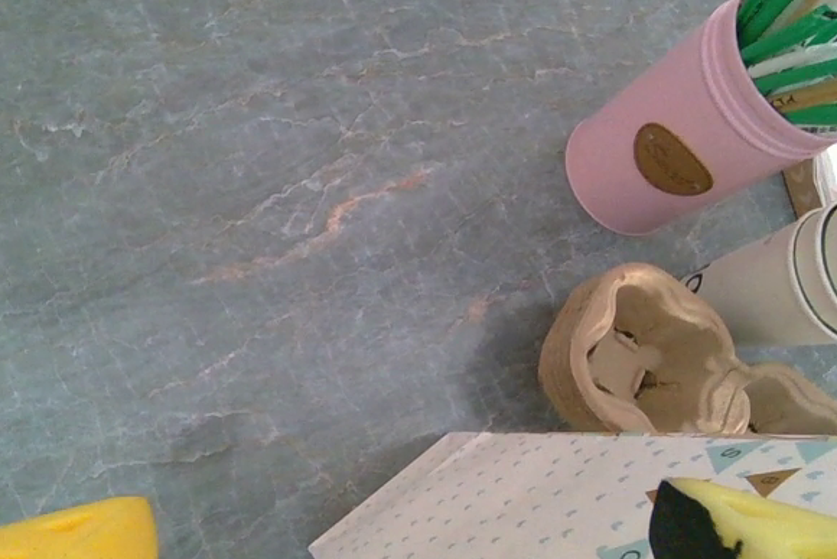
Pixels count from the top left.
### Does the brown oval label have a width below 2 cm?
no

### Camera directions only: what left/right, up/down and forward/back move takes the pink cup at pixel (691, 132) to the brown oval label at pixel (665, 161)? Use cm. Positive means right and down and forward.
-0.4, 1.1, 2.4

